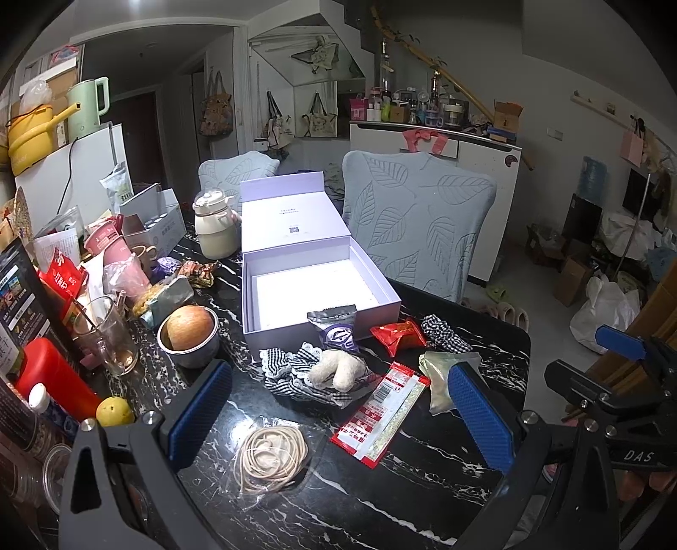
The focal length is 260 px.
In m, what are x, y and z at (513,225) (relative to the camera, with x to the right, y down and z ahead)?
(1.765, -0.611, 2.129)

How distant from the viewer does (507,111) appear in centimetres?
104.3

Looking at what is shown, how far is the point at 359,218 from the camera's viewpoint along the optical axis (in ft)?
2.453

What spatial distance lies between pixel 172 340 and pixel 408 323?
33.4 centimetres

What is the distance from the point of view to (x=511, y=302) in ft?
4.940

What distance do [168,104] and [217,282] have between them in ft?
11.820

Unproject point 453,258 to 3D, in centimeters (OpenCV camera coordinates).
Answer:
(30.6, -7.2, 63.6)

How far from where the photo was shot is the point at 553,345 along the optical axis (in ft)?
3.872

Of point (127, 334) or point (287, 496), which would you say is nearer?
point (287, 496)

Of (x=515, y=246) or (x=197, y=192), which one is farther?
(x=197, y=192)

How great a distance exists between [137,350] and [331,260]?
0.421m

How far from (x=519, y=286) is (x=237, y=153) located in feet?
8.282

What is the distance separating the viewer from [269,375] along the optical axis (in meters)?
0.283

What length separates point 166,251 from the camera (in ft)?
1.981

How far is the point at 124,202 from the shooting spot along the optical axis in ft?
1.659

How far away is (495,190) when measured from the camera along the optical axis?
0.528m

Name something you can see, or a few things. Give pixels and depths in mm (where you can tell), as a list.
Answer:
- black marble table [423, 466]: 222 mm
- purple snack packet [337, 334]: 307 mm
- lemon [114, 413]
- red bottle [55, 377]
- red packet [398, 334]: 345 mm
- cream jug [214, 231]: 520 mm

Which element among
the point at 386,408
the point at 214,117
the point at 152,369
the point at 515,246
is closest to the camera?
the point at 386,408
